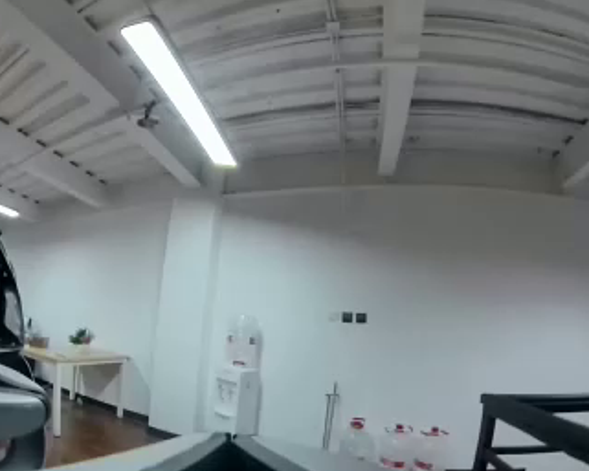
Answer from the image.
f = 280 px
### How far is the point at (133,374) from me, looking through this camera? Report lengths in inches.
89.4

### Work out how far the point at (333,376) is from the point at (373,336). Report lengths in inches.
18.4

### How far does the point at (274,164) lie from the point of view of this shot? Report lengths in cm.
275.8

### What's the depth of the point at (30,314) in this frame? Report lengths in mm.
2724

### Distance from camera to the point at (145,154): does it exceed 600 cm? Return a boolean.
False

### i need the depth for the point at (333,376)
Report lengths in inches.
82.4

